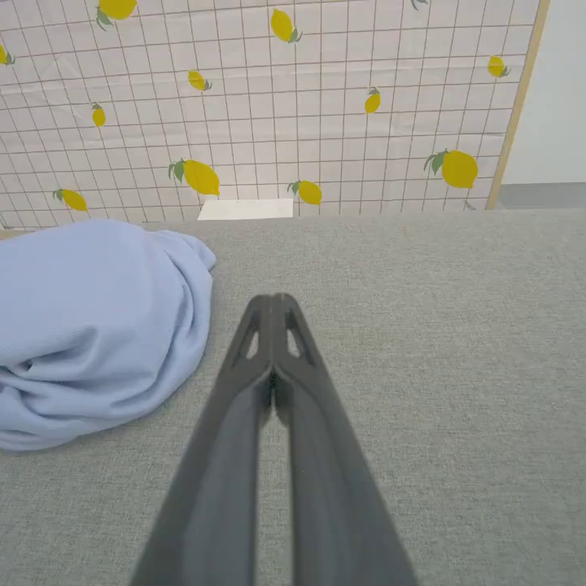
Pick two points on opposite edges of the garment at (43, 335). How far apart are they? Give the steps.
Actual span ~ 13.6 cm
Opposite edges: (22, 236), (67, 441)
Apparent span = sqrt((67 - 22)**2 + (441 - 236)**2) = 210 px
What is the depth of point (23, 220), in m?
1.088
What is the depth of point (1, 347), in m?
0.217
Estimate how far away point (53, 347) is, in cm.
21.9
